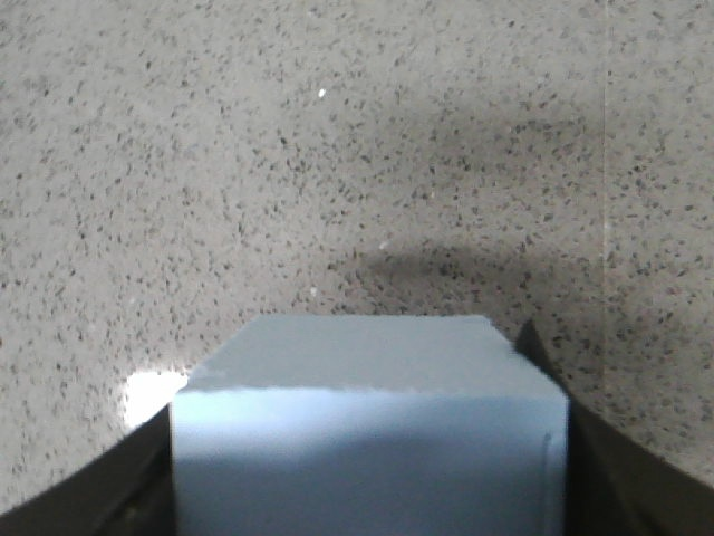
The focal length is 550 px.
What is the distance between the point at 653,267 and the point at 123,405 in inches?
7.89

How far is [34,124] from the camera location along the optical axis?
21.7 centimetres

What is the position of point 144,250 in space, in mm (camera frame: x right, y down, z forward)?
(-80, -2, 210)

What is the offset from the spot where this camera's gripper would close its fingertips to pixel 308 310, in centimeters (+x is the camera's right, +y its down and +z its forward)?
(-2.0, -1.1, 8.8)

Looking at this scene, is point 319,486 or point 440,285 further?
point 440,285

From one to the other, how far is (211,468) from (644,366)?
16.8 cm

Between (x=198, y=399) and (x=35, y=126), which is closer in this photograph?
(x=198, y=399)

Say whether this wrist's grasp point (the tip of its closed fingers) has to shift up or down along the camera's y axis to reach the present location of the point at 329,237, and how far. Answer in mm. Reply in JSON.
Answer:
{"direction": "up", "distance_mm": 39}

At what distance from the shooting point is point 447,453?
8.3 centimetres

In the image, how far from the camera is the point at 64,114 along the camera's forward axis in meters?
0.22

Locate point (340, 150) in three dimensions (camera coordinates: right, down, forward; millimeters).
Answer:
(-5, -40, 208)

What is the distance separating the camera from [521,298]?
20.1 cm

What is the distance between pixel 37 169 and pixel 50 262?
3.7cm

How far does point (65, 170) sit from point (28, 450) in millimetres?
107

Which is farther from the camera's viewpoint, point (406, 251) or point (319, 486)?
point (406, 251)

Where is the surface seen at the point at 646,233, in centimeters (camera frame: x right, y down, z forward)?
(10.5, -0.8, 19.9)

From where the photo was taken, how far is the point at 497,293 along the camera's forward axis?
0.660 feet

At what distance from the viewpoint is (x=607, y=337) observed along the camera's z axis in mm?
198

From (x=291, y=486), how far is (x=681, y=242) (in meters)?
0.17

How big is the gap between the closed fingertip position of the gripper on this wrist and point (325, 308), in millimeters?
90

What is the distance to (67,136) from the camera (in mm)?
215

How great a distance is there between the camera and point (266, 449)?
8.5 centimetres

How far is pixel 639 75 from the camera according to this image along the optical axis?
203mm

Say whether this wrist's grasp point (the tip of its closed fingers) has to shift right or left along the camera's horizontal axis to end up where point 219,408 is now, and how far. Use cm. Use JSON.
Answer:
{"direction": "left", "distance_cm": 2.4}

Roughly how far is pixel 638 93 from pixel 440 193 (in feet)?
0.27
